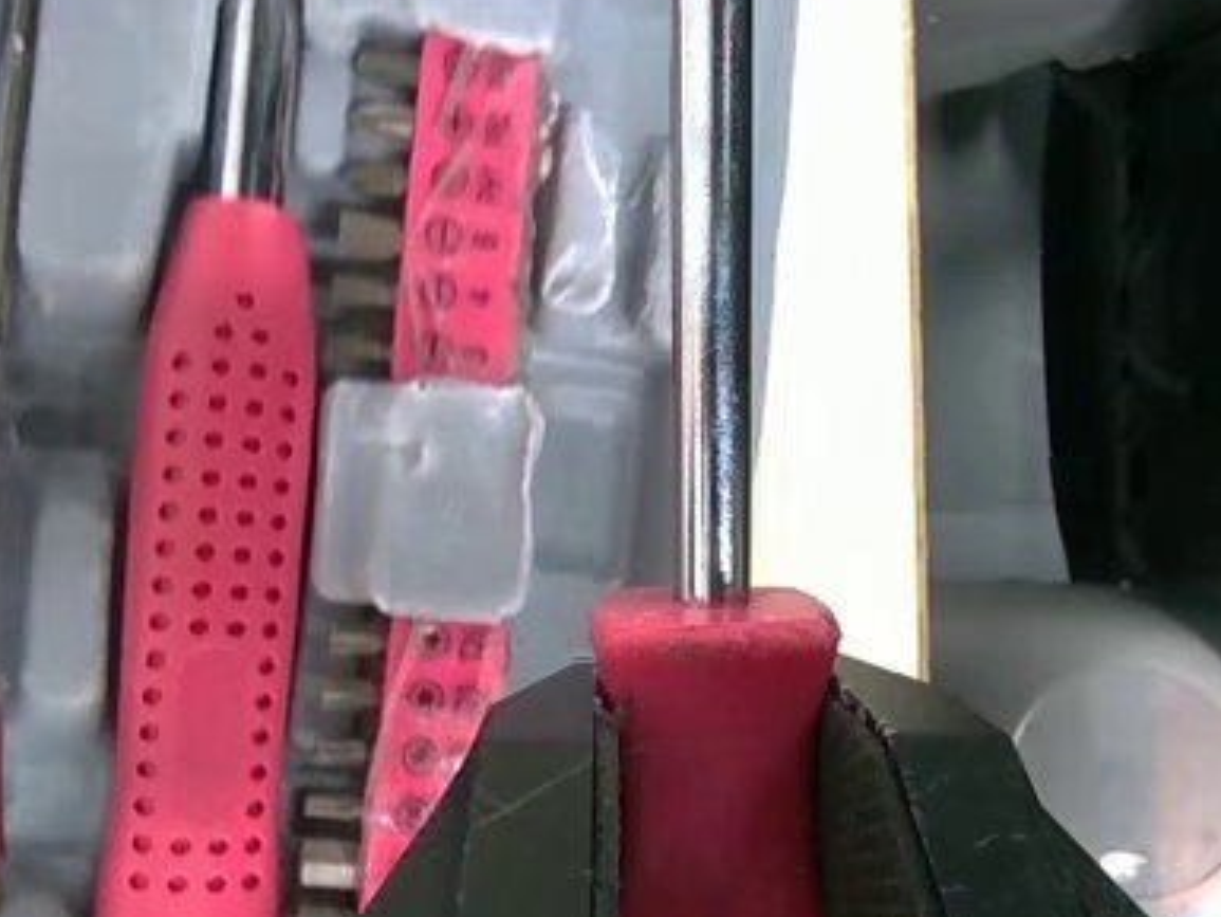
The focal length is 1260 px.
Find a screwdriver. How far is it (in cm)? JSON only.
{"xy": [188, 912], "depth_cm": 15.3}
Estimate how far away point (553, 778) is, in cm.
7.6
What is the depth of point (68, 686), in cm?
15.7
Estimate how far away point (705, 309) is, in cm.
9.0
